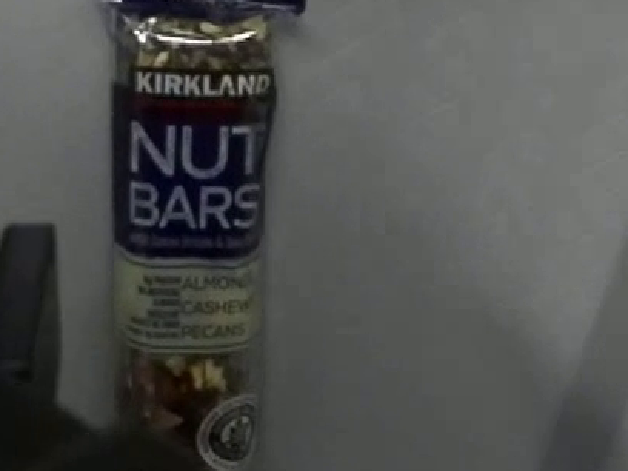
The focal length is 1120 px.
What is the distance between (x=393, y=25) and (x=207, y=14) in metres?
0.05

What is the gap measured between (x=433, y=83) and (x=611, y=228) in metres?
0.06

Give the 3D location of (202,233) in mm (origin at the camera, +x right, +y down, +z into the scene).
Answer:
(-26, -1, 257)

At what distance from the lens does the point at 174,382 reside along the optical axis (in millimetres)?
271

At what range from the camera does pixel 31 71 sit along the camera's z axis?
25.4 centimetres

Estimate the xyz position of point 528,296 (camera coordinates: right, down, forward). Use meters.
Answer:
(0.053, 0.015, 0.300)

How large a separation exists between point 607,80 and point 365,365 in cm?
9.3

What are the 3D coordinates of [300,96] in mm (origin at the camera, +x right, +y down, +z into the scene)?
(-3, -33, 269)

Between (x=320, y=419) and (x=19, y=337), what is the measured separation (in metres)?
0.19

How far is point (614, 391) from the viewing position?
0.30m

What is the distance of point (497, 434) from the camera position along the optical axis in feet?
1.03

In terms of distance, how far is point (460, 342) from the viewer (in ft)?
0.99

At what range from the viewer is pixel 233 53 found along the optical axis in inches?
9.66

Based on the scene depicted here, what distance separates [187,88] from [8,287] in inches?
4.61

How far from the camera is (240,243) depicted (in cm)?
26.1

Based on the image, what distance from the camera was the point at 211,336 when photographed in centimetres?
26.8

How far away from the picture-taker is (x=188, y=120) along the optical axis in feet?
0.81
